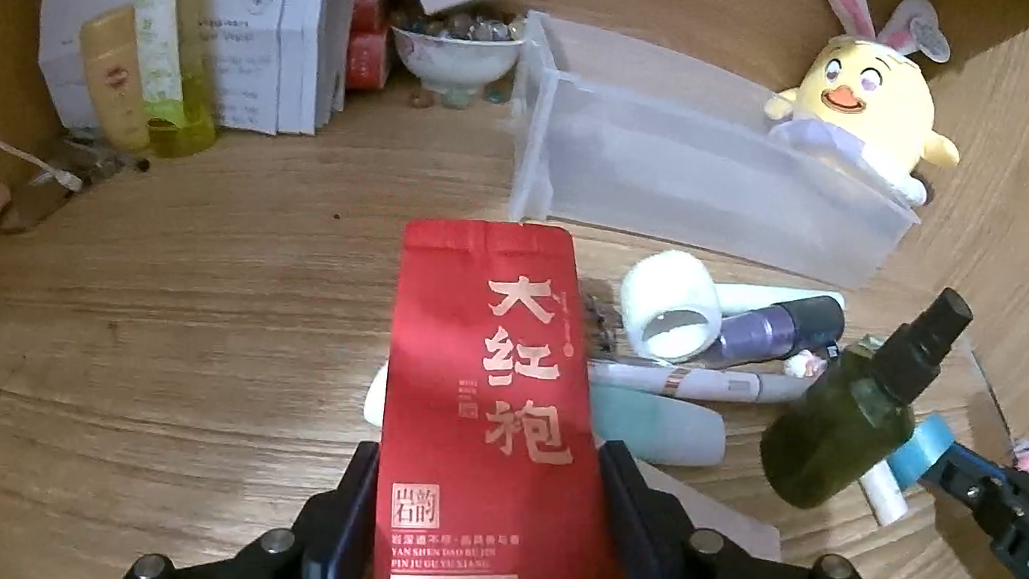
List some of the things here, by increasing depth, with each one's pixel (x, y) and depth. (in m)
1. dark green spray bottle: [859, 412], 0.108 m
2. white tape roll: [375, 397], 0.136 m
3. white tape roll: [671, 313], 0.156 m
4. purple bottle: [780, 331], 0.171 m
5. clear plastic bin: [613, 130], 0.181 m
6. white bowl: [442, 65], 0.284 m

